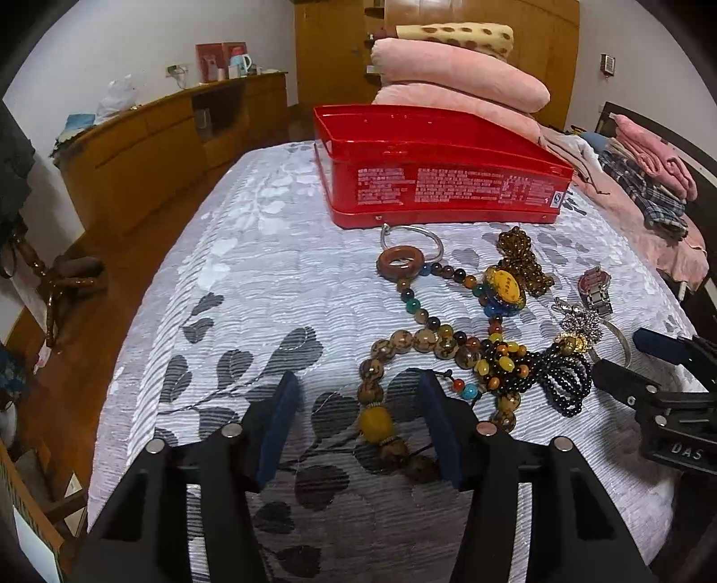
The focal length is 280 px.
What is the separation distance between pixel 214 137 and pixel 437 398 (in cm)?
208.6

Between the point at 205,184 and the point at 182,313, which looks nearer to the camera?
the point at 182,313

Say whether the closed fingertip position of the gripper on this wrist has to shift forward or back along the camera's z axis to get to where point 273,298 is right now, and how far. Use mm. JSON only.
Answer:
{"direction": "forward", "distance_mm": 26}

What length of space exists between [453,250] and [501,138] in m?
0.248

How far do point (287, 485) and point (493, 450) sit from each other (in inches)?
3.04

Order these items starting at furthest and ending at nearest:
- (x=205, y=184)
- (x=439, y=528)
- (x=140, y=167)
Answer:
(x=205, y=184)
(x=140, y=167)
(x=439, y=528)

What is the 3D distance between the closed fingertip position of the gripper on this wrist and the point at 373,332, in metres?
0.026

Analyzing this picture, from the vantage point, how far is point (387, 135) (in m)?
0.347

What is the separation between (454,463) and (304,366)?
83 mm

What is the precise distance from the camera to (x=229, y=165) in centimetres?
156.7

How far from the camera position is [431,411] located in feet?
0.310

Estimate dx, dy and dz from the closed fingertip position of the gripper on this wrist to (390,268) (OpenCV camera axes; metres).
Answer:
(0.019, -0.056, 0.030)

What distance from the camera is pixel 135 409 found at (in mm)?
101

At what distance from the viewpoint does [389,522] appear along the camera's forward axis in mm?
81

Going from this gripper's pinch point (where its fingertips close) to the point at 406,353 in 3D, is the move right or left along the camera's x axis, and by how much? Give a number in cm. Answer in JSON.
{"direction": "right", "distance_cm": 2.4}

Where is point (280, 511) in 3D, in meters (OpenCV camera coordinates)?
(-0.030, 0.080, 0.082)

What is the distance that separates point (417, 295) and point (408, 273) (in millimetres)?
14

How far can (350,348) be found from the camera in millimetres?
136

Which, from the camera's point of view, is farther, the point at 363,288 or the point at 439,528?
the point at 363,288

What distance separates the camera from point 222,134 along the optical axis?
1500mm

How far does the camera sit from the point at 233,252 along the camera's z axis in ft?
0.608

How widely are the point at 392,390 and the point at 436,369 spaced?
0.025 metres

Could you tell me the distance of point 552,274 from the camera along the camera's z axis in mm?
180

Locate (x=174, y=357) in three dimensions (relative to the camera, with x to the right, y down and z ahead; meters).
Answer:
(-0.101, 0.029, 0.125)

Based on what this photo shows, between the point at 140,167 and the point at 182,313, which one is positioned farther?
the point at 140,167

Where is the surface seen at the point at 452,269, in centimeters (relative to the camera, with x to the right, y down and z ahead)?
(6.0, -2.3, 16.8)

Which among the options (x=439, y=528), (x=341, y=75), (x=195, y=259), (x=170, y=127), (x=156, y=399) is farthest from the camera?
(x=341, y=75)
